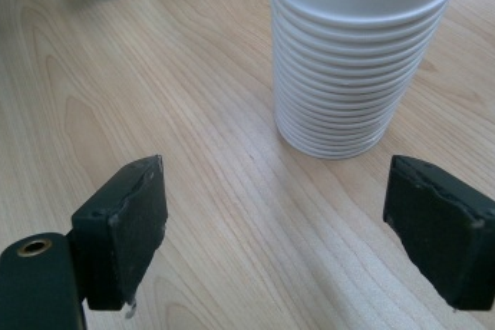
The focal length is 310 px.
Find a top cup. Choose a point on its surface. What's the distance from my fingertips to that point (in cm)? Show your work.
Where the fingertips would meet: pixel (275, 175), depth ≈ 11.2 cm
Top cup: pixel (346, 6), depth ≈ 10.6 cm
Ahead = object depth - fingertip depth = 10.6 - 11.2 = -0.6 cm
Right of the fingertips ≈ 2.4 cm
Down from the fingertips ≈ -5.8 cm
Straight-line distance = sqrt(ahead^2 + right^2 + down^2) = sqrt((-0.6)^2 + 2.4^2 + (-5.8)^2) = 6.3 cm
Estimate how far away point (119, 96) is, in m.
0.231
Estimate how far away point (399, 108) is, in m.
0.203
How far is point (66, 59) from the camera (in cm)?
25.8
